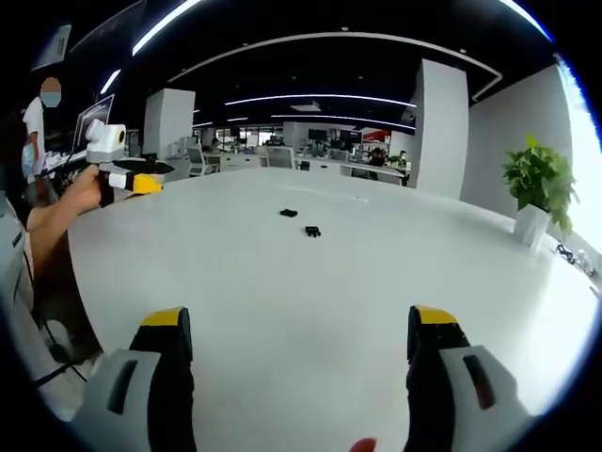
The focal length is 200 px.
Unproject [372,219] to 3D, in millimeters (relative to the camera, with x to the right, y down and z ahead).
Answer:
(158, -10, 411)

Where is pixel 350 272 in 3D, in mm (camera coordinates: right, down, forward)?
(59, 56, 220)

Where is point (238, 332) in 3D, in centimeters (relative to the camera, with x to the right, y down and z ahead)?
(-4.6, 8.2, 12.9)

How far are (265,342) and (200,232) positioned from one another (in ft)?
0.733

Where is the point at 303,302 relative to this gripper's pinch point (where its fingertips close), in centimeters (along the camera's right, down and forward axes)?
(-0.8, 1.5, 4.2)

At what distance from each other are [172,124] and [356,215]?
17.362 ft

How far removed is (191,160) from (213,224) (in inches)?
143.80

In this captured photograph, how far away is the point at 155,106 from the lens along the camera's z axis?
3376mm

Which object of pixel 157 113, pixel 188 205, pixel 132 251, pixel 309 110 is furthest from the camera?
pixel 309 110

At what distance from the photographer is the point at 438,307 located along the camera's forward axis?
0.157 metres

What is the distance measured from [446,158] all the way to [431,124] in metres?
0.611

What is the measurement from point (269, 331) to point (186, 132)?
560.2cm

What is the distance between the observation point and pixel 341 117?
495.9 cm

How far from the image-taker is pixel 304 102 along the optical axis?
15.834 feet

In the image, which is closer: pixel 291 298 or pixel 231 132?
pixel 291 298

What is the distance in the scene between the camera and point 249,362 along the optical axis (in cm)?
10.7

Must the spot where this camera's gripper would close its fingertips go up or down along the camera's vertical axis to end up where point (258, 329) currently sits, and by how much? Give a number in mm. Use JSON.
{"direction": "down", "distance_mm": 25}

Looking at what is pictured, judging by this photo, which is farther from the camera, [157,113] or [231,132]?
[231,132]

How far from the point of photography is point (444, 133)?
92.70 inches

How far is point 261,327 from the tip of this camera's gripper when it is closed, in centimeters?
4.8

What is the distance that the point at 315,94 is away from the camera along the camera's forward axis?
4429 mm

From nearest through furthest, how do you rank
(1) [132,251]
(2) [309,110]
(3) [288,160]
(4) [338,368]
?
1. (4) [338,368]
2. (1) [132,251]
3. (3) [288,160]
4. (2) [309,110]

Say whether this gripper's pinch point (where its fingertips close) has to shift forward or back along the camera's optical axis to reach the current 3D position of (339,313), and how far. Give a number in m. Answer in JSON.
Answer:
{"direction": "forward", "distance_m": 0.031}

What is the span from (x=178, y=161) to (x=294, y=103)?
348.8 cm

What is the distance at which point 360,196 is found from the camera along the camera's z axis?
640mm

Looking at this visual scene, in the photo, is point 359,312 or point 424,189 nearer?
point 359,312

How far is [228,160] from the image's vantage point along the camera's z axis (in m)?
3.072
